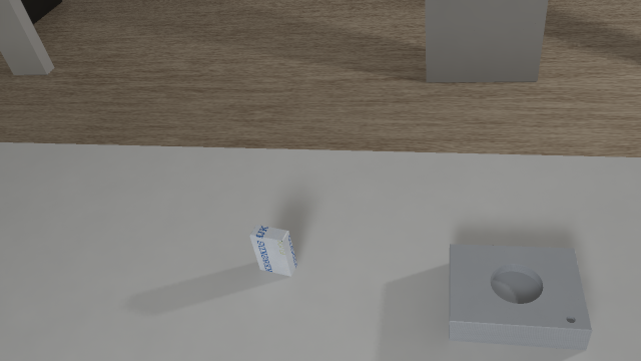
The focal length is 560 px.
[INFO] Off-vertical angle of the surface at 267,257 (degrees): 0 deg
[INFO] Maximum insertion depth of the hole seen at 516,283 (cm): 1 cm
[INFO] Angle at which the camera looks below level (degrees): 40 deg
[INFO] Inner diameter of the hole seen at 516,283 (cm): 4 cm
